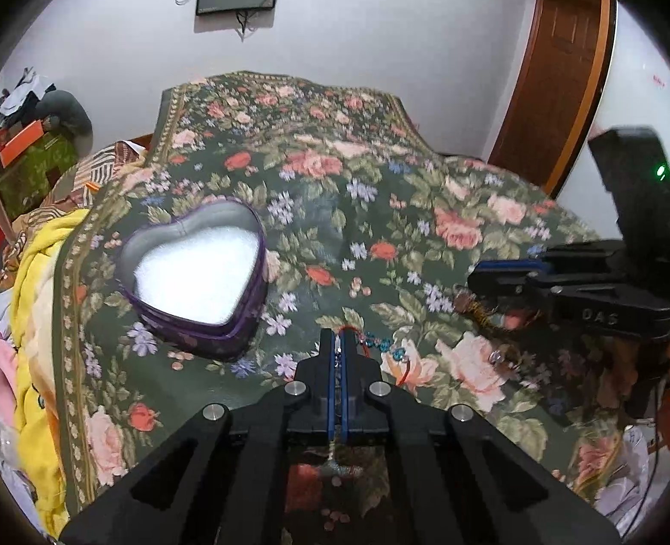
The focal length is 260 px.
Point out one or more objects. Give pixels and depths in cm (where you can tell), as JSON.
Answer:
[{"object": "thin silver chain", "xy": [337, 358]}, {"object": "flowered bedspread", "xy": [338, 187], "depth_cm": 22.7}, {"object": "wooden door", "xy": [557, 80]}, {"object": "heart-shaped box", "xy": [197, 273], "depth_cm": 14.2}]

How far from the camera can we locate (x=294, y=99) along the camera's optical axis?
61.7cm

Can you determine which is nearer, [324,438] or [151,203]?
[324,438]

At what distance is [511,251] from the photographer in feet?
0.687

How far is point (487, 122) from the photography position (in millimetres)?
1705

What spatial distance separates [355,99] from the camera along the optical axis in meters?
0.679

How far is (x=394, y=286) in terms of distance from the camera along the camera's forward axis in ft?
0.617

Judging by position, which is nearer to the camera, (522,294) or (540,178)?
(522,294)

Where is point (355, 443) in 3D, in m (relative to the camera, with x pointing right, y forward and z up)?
(0.006, 0.069, -0.053)

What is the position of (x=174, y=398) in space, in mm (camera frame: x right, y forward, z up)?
(-84, 108, -66)

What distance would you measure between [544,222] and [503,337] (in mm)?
145

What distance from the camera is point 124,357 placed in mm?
115

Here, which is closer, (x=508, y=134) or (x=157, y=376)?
(x=157, y=376)

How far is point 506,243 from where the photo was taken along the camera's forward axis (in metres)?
0.216

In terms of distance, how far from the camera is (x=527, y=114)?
1327 millimetres

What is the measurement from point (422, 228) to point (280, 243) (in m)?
0.130

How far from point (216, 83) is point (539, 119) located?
2.022m

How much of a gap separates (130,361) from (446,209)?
0.305 meters
